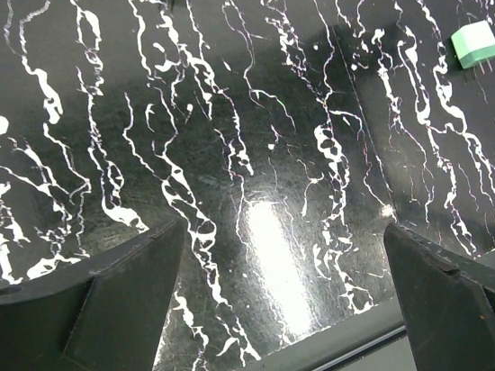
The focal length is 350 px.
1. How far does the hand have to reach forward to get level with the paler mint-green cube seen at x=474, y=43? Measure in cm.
I'd say 31 cm.
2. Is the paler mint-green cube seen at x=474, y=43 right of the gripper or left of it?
Right for the paler mint-green cube seen at x=474, y=43.
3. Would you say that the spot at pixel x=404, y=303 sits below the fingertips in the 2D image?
Yes.
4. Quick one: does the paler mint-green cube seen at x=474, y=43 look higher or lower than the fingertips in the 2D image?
In the 2D image, the paler mint-green cube seen at x=474, y=43 appears higher than the fingertips.
